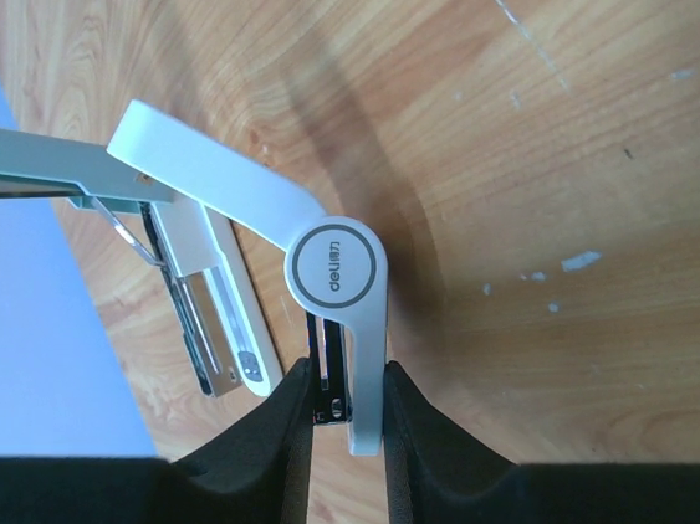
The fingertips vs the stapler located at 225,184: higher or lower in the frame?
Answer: lower
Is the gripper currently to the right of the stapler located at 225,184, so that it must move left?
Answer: yes
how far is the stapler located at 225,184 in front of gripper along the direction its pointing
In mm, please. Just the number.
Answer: 29
